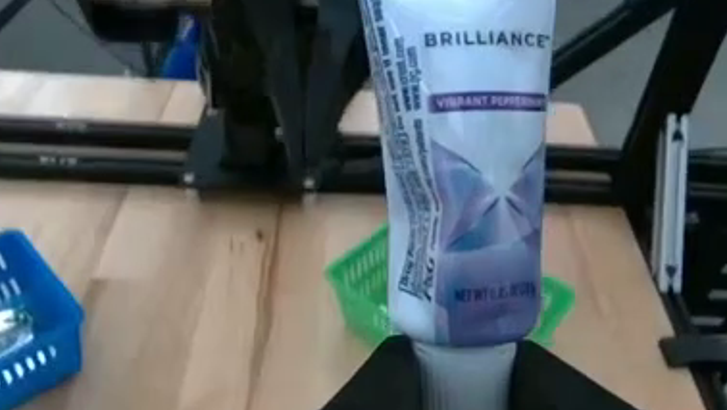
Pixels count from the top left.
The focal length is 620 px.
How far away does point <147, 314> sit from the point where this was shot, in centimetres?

48

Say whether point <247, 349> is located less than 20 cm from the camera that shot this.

nope

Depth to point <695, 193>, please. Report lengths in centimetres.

59

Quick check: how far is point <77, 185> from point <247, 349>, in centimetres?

25

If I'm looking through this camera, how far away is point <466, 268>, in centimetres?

9

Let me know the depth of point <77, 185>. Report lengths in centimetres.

59

